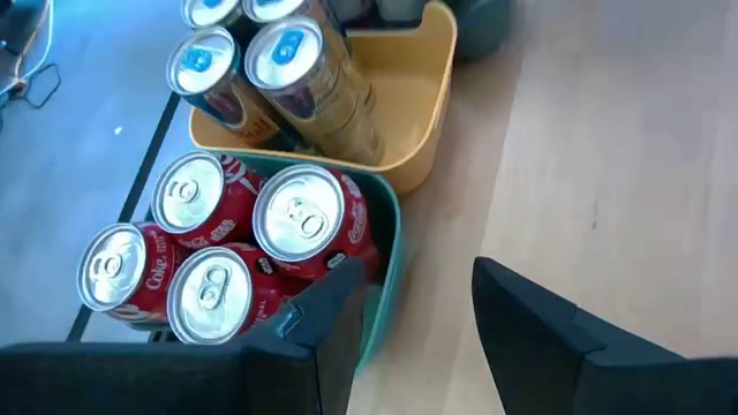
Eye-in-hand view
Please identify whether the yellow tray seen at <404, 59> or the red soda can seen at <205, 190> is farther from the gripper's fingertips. the yellow tray
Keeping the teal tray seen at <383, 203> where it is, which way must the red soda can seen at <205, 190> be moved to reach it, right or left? right
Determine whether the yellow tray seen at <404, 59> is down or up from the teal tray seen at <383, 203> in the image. up
